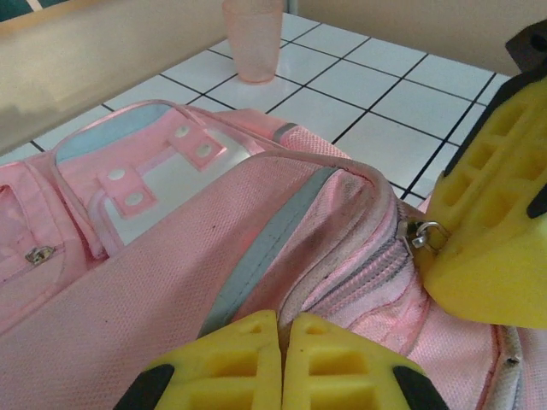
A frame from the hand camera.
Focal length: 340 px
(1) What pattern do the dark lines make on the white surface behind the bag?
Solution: A grid of squares
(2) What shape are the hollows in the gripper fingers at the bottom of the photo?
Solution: They are roughly four-sided, like rounded rectangles.
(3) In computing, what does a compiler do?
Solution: It translates source code written by a programmer into a lower-level form, such as machine code, that a computer can run.
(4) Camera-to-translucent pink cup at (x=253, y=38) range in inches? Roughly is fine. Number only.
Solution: 17
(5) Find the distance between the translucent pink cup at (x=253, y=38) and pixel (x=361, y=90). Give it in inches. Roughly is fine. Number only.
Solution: 6
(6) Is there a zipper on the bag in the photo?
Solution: Yes, there is.
